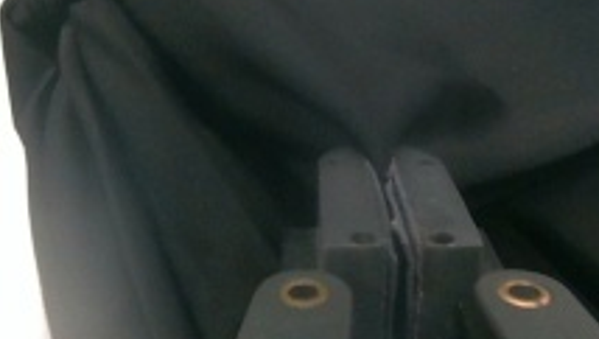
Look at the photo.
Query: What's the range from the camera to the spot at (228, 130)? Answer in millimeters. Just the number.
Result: 161
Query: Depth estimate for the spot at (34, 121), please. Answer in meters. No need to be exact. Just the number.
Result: 0.17
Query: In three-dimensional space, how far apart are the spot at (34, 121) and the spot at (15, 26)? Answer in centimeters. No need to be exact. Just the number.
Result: 4
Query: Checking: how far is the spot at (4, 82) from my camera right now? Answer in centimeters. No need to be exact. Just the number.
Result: 19
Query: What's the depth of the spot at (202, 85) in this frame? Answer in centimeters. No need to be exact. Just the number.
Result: 16
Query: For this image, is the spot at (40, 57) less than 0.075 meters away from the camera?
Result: no
